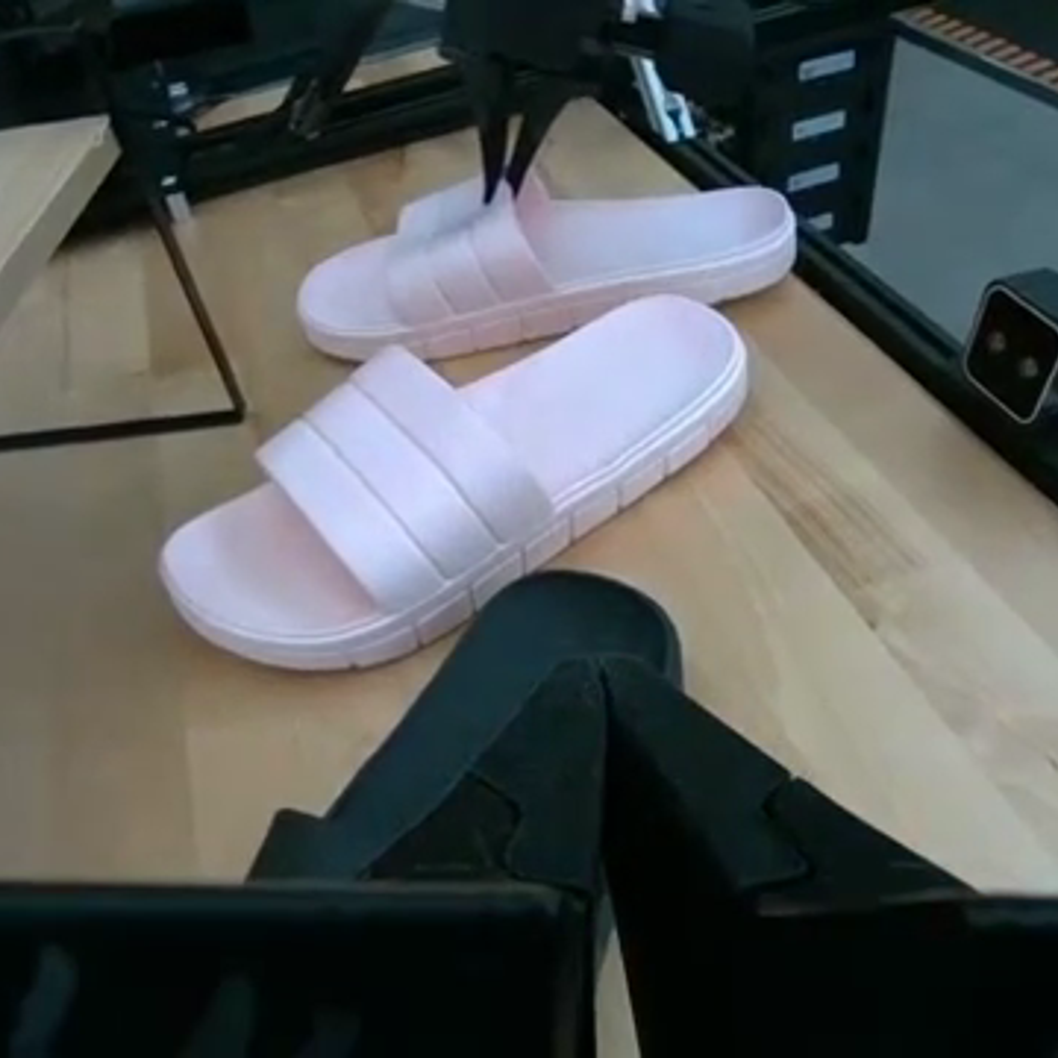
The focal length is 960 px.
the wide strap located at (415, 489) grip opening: 69 mm
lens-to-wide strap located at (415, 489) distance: 333 mm
